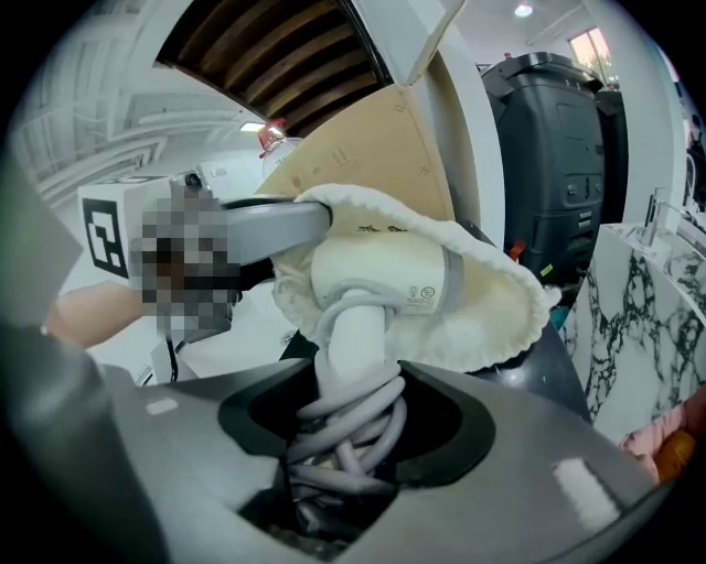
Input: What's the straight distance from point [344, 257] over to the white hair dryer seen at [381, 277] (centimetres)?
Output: 3.1 centimetres
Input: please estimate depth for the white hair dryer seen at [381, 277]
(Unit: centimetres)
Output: 12.0 centimetres
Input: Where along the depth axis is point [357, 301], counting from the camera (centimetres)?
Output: 11.0 centimetres
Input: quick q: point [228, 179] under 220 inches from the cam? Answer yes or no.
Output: yes
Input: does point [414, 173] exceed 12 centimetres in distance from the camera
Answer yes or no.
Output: yes
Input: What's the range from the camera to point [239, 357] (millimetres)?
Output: 387 millimetres
